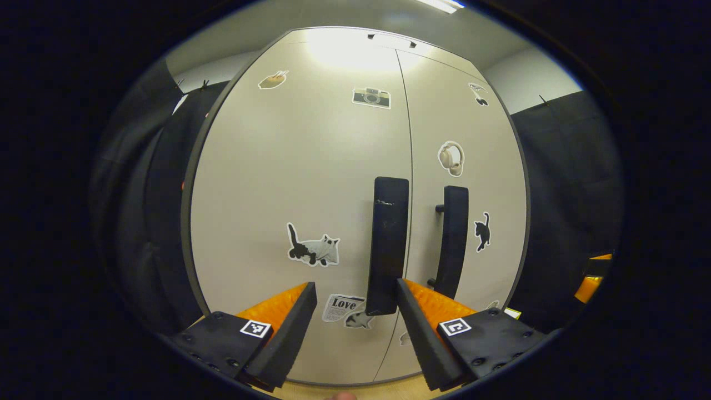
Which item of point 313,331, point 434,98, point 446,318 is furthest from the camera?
point 434,98

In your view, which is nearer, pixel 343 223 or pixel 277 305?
pixel 277 305

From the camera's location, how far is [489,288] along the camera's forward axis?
19.5 centimetres

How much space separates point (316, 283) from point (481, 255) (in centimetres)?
21.8

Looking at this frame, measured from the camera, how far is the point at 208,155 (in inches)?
6.10

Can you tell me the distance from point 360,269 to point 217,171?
203 millimetres

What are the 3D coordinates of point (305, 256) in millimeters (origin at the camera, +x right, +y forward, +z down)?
(-51, 166, 60)

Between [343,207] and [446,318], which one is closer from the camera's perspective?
[446,318]

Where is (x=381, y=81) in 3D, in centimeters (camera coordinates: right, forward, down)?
(3.8, 19.7, -19.9)

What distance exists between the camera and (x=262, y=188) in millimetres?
164

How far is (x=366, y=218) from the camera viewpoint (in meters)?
0.18

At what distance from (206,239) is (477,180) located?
14.00 inches

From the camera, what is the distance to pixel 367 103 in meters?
0.19

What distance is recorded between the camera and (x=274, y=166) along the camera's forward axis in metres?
0.17

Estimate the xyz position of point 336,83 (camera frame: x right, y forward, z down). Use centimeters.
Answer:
(-2.5, 18.7, -18.4)

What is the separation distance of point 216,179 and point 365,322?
25.7 cm

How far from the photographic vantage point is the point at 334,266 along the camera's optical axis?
6.64 inches

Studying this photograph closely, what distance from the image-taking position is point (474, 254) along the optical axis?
19.2 centimetres

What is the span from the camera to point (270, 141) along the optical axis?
16.8 cm

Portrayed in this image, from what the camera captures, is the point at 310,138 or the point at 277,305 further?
the point at 310,138

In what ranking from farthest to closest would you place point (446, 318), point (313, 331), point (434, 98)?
point (434, 98) > point (313, 331) > point (446, 318)

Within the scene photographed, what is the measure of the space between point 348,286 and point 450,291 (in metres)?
0.11

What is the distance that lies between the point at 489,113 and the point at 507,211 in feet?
0.70
